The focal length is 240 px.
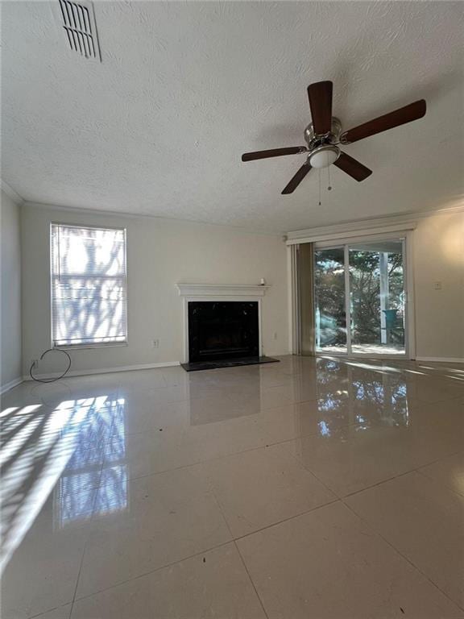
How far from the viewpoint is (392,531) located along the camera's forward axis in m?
1.03

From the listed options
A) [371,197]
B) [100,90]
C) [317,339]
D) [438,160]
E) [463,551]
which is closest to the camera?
[463,551]

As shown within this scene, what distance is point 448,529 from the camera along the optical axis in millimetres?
1036

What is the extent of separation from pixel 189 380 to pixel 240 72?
3137 millimetres

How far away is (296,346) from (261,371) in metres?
1.45

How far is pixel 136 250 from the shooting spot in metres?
3.92

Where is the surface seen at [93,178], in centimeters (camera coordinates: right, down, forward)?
(-161, -152, 275)

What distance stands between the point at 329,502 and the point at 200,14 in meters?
2.58

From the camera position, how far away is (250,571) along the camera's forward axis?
877mm

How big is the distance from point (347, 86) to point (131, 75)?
56.9 inches

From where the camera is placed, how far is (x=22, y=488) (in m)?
1.32

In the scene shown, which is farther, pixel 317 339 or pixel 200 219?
pixel 317 339

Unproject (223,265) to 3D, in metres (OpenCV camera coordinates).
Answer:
(-0.16, -0.83, 4.49)

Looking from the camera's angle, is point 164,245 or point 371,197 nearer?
point 371,197

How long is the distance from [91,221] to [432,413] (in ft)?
16.0

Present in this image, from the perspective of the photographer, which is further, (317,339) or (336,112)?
(317,339)

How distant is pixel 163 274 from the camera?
13.4 ft

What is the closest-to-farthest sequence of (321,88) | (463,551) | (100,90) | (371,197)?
1. (463,551)
2. (321,88)
3. (100,90)
4. (371,197)

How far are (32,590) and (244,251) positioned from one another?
4482 mm

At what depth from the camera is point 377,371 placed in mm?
3604

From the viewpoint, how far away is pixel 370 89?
5.41 ft

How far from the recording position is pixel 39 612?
77cm

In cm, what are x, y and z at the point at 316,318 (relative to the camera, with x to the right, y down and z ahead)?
(173, 19, 487)
